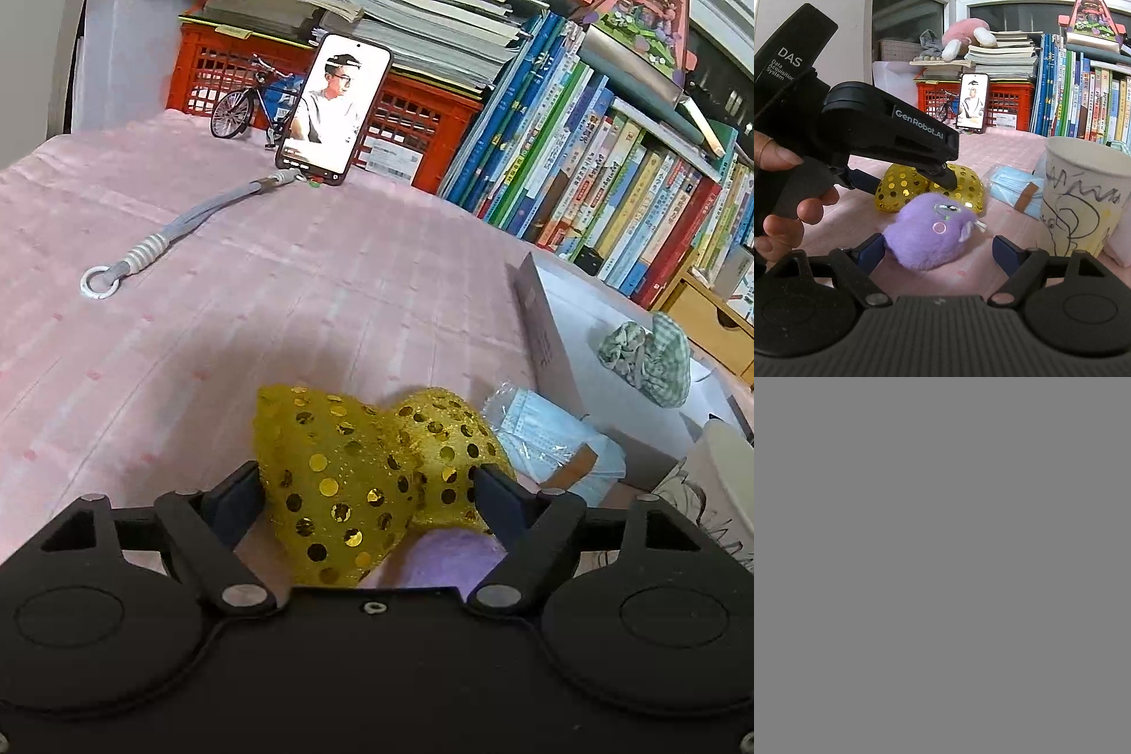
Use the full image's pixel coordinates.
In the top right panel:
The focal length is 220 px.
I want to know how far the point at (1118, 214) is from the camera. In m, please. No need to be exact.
That's 0.10 meters.
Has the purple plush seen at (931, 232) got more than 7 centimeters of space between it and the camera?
yes
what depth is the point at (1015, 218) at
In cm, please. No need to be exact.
Its depth is about 20 centimeters.
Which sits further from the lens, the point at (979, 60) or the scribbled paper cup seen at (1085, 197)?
The point at (979, 60), it's more distant.
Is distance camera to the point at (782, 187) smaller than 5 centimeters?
no
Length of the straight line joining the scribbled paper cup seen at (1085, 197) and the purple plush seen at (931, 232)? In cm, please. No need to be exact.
The distance is about 10 centimeters.
